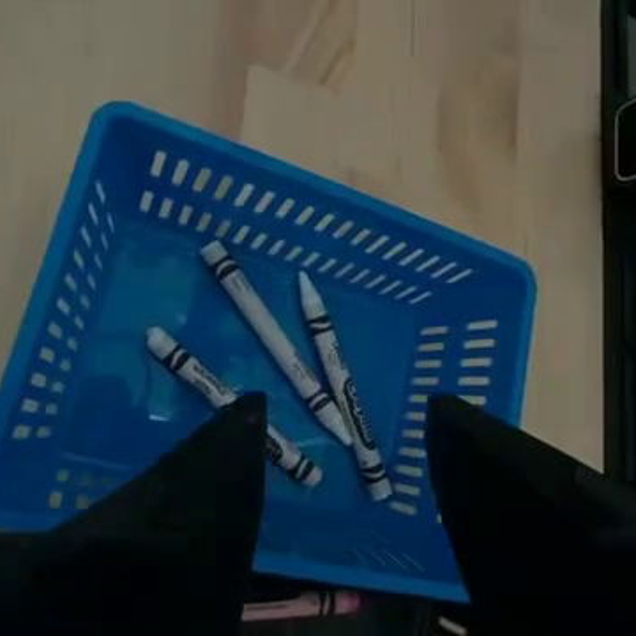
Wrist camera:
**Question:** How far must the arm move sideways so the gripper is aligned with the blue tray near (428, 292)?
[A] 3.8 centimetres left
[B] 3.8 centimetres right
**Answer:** B

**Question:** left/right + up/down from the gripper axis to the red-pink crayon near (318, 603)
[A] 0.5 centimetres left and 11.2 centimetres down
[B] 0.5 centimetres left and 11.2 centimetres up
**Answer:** A

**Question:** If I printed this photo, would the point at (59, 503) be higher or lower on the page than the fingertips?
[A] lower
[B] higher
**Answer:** A

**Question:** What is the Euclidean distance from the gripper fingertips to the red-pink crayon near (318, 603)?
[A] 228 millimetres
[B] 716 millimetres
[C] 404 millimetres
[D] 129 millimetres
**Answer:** D

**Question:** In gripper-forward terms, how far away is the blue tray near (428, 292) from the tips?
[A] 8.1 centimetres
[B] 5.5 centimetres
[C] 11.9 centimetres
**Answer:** C

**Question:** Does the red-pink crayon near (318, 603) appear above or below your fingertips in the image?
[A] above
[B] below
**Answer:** B

